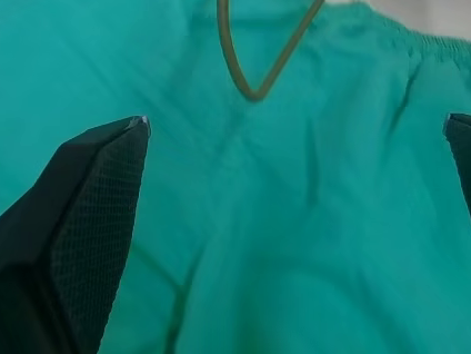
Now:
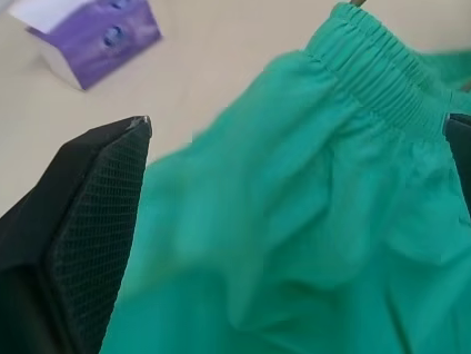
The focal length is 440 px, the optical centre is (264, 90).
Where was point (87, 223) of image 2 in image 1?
on the gripper
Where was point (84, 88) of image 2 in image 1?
out of view
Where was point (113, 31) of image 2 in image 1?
out of view
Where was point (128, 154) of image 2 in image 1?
on the gripper
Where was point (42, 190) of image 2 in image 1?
on the gripper
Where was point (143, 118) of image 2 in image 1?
on the gripper
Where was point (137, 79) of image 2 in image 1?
out of view
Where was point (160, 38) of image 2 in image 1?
out of view
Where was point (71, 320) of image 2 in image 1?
on the gripper
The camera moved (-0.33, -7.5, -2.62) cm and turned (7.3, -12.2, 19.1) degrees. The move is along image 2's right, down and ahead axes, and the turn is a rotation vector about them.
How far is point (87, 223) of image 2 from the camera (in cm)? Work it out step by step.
In image 1: it moves with the camera, so can't triangulate
Depth ~ 6.9 cm
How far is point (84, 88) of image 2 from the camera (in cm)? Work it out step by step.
In image 1: out of view, so can't triangulate
Depth ~ 48.4 cm
